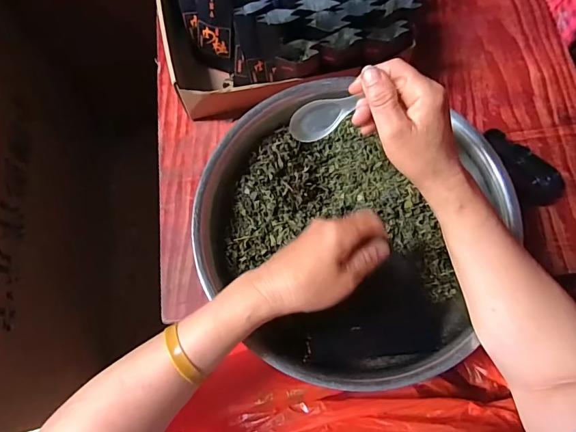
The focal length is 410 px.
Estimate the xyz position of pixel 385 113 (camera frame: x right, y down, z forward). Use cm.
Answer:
(7.9, -8.3, 33.4)

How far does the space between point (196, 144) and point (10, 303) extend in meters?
0.404

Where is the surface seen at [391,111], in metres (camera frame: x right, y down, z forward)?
(0.084, -0.085, 0.332)

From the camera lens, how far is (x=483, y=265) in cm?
35.3

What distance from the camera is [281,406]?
0.420 meters

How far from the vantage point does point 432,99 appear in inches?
12.90

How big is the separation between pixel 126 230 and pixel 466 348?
88.7cm

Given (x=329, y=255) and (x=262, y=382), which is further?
(x=262, y=382)

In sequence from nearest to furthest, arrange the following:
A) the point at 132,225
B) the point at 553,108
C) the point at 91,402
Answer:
the point at 91,402
the point at 553,108
the point at 132,225

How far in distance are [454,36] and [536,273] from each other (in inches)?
16.52

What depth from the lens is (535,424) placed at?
351 millimetres

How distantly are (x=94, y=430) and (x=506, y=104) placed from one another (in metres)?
0.613

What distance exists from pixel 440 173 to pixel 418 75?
0.270ft

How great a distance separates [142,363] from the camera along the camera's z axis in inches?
12.99

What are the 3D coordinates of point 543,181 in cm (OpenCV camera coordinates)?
(32.7, -4.4, 52.4)

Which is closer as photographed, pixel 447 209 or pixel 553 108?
pixel 447 209

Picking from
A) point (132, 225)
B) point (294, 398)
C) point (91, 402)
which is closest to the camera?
point (91, 402)

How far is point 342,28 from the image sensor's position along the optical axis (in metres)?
0.480

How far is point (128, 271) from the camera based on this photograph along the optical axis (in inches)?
41.14

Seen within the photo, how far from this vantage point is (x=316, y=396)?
0.432 meters

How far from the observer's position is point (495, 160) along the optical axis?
44.4 cm

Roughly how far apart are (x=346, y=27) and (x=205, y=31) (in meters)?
0.210

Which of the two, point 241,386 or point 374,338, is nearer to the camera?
point 374,338
